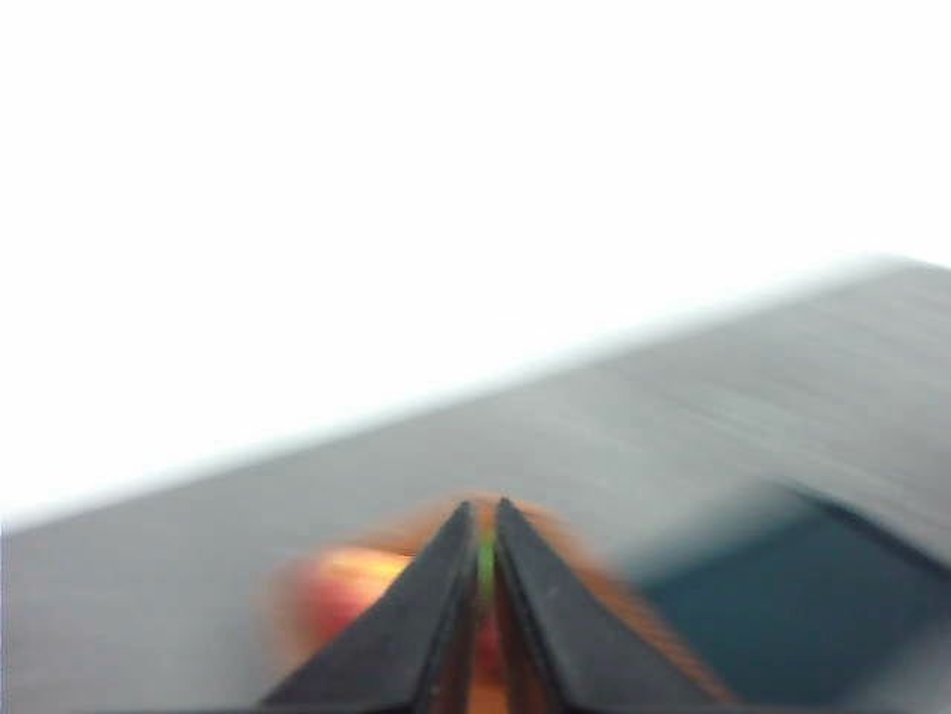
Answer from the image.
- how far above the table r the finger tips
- The tips are 303 millimetres up.
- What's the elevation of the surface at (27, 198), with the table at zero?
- It's 286 millimetres up.
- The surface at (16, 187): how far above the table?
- Its height is 297 millimetres.
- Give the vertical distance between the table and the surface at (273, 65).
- Its height is 366 millimetres.
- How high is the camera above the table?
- It's 384 millimetres up.
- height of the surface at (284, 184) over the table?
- Its height is 264 millimetres.
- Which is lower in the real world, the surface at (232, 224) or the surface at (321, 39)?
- It's the surface at (232, 224).
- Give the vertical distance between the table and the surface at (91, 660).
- It's 0 millimetres up.
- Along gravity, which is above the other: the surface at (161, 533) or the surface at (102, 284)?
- The surface at (102, 284) is higher.
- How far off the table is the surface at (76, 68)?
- It's 378 millimetres up.
